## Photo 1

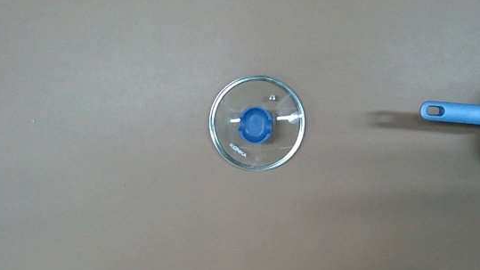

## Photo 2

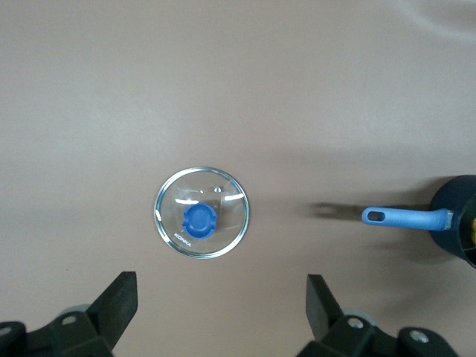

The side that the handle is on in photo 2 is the right.
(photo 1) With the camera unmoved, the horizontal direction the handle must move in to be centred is left.
